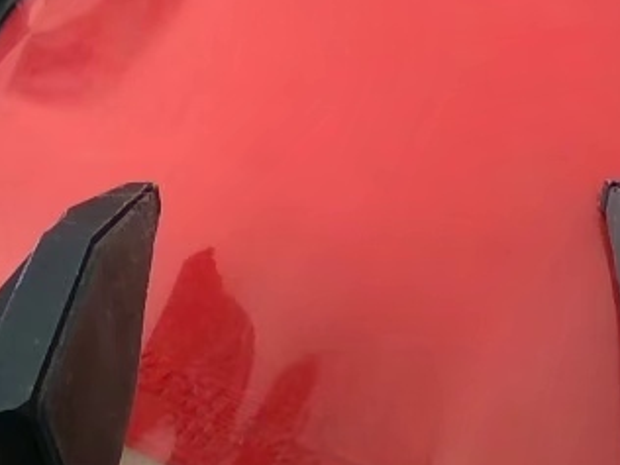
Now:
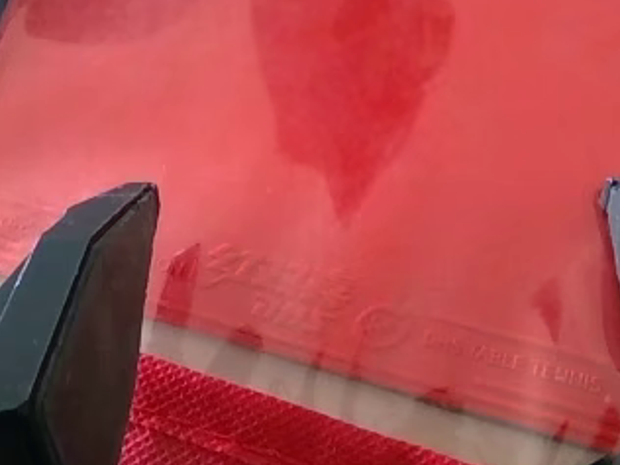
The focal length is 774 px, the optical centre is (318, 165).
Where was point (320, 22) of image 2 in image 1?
[291, 117]
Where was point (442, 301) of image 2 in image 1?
[371, 428]
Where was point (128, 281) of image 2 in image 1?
on the gripper
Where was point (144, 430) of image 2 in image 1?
out of view
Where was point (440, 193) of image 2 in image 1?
[385, 313]
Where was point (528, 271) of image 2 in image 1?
[463, 409]
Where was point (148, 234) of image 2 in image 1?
on the gripper
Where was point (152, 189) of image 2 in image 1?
on the gripper
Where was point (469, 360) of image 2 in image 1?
out of view
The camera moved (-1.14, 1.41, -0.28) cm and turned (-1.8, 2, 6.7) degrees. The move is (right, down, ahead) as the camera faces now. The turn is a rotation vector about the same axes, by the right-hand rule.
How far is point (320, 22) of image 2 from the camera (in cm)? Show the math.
Match in image 1: (291, 117)
Lens distortion: small
With the camera's turn undone = (291, 117) rotated by (1.8, -2, -6.7) degrees = (257, 98)
Disparity in y = 98 - 22 = 76 px
Pixels from centre = 98 - 165 = -67 px
Depth = (focal length * move down - pixels from centre * move ahead) / disparity = (774 * 1.41 - (-67) * (-0.28)) / 76 = (1091.34 - 18.76) / 76 = 1072.58 / 76 = 14.1 cm
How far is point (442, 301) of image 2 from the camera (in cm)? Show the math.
Match in image 1: (371, 428)
Lens distortion: small
With the camera's turn undone = (371, 428) rotated by (1.8, -2, -6.7) degrees = (372, 394)
Disparity in y = 394 - 301 = 93 px
Pixels from centre = 394 - 165 = 229 px
Depth = (focal length * move down - pixels from centre * move ahead) / disparity = (774 * 1.41 - 229 * (-0.28)) / 93 = (1091.34 - (-64.12)) / 93 = 1155.46 / 93 = 12.4 cm
